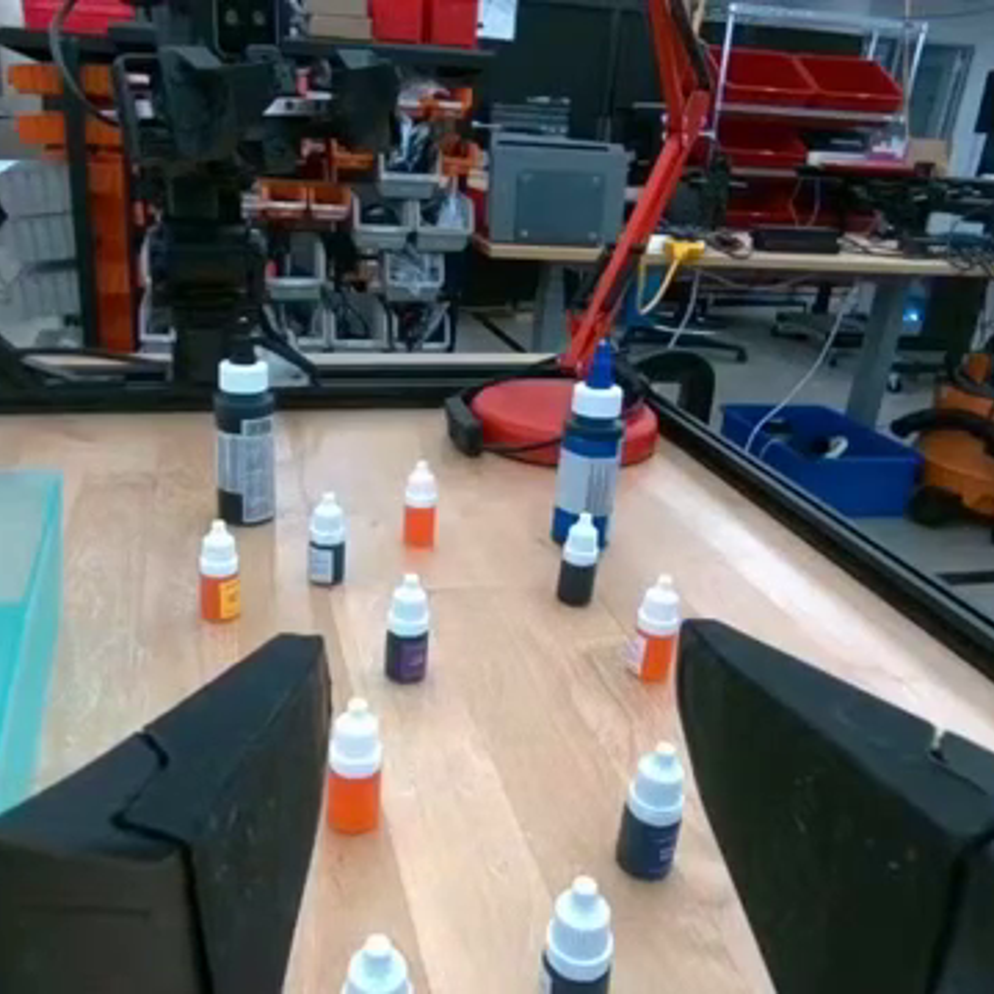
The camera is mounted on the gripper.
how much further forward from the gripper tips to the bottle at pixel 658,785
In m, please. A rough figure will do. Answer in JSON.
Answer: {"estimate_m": 0.14}
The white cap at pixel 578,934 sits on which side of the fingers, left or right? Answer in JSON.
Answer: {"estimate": "right"}
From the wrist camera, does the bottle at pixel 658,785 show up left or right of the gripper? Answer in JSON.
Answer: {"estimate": "right"}
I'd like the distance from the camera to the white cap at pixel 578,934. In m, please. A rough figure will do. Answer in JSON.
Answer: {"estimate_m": 0.23}
